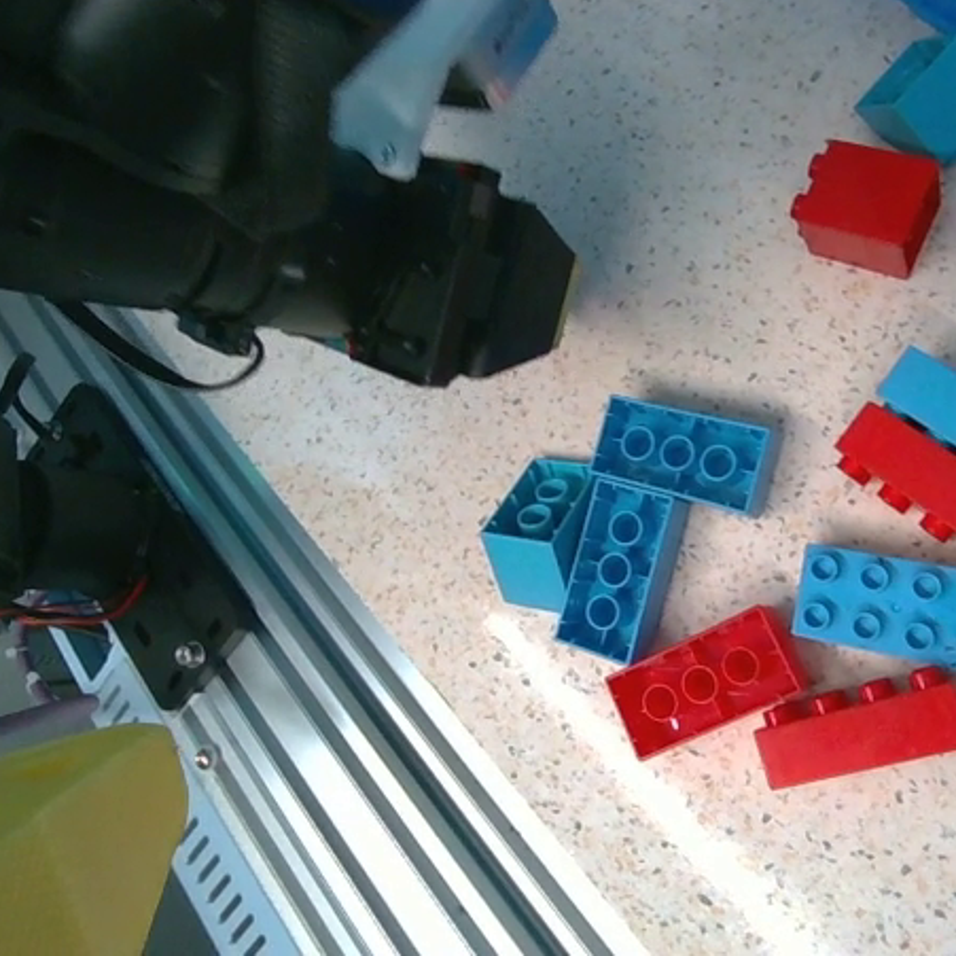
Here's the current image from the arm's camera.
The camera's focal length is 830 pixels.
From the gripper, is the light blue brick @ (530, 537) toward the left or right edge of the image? left
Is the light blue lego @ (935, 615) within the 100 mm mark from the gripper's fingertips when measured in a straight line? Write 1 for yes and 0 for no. 0
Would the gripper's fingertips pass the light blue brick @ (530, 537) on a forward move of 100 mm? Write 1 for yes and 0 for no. 0
